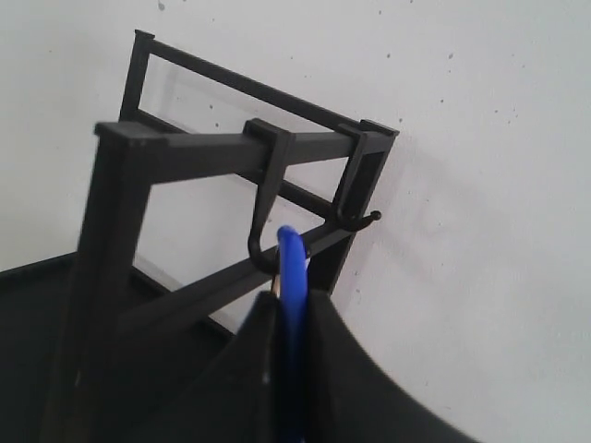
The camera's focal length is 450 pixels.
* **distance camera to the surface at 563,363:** 0.271 m
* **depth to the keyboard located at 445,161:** Not in this picture
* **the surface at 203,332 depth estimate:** 0.373 m
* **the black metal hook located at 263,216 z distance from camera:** 0.163 m
